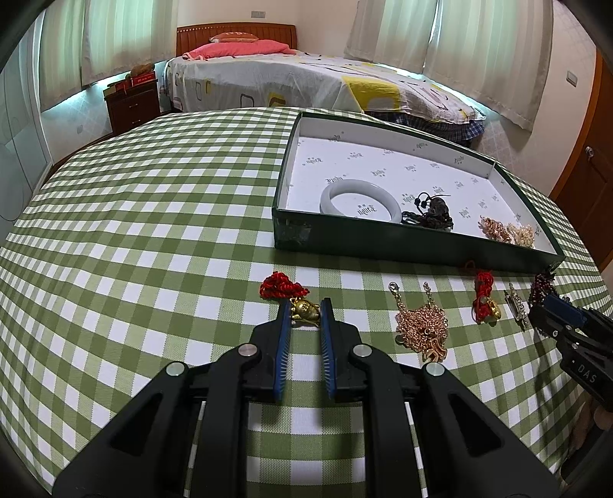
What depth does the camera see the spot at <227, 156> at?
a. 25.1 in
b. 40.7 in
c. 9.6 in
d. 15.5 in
c
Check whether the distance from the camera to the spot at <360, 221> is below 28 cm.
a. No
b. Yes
b
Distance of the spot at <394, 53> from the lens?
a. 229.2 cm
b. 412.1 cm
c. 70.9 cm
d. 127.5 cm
d
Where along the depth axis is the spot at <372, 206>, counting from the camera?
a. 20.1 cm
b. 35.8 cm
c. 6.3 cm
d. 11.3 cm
a
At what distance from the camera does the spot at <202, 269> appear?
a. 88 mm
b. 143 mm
b
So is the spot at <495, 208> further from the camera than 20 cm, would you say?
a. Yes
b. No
a
